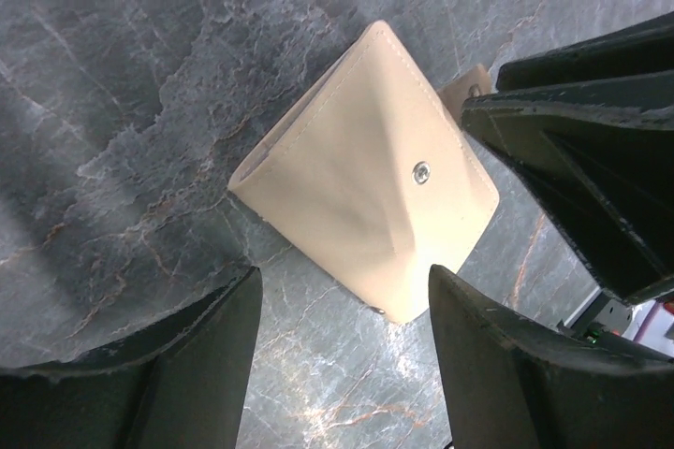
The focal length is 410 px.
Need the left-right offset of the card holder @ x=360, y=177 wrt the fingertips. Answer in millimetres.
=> Something like 6 mm to the right.
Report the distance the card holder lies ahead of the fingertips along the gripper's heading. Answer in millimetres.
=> I'd say 23 mm.
